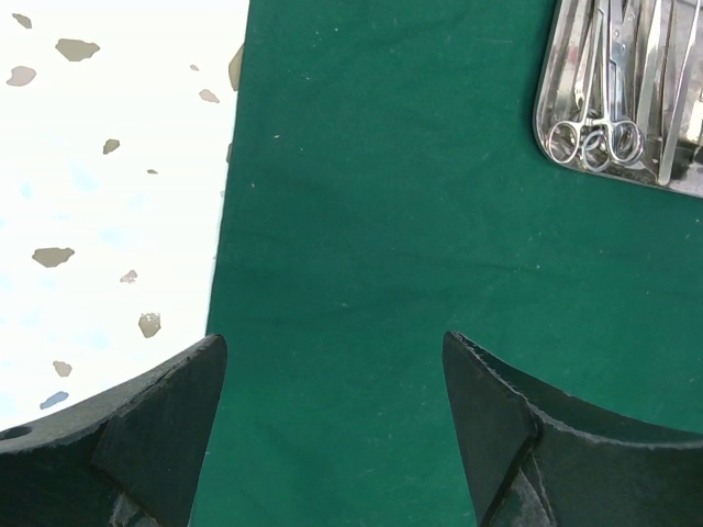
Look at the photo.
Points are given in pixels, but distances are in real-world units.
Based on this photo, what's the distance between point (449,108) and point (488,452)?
About 0.224 meters, straight-line.
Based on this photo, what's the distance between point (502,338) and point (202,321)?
About 0.210 meters, straight-line.
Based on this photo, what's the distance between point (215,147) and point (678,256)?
About 0.364 meters, straight-line.
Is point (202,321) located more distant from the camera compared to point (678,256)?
no
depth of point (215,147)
Close to 0.239 meters.
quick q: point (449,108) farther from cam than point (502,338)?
no
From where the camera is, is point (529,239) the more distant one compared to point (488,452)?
yes
